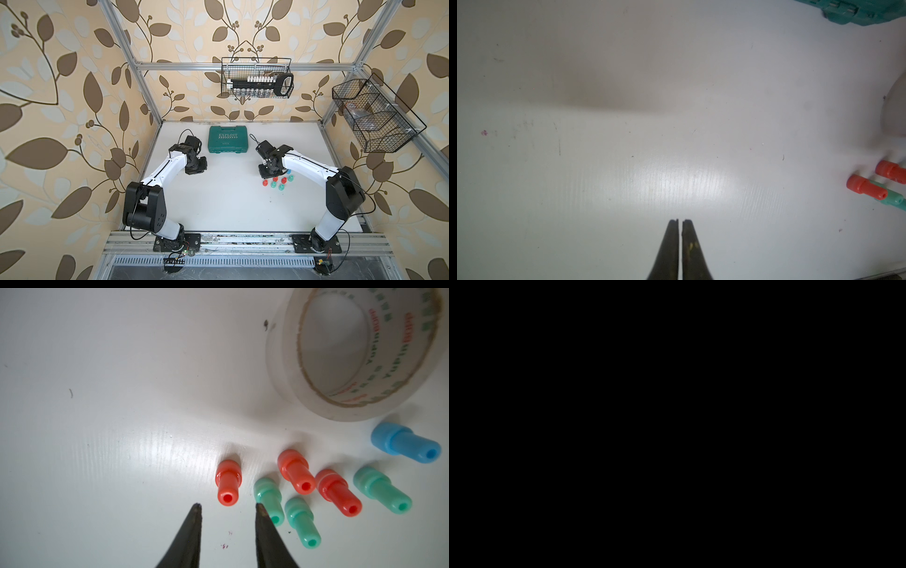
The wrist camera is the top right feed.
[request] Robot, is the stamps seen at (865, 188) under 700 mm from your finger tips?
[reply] Yes.
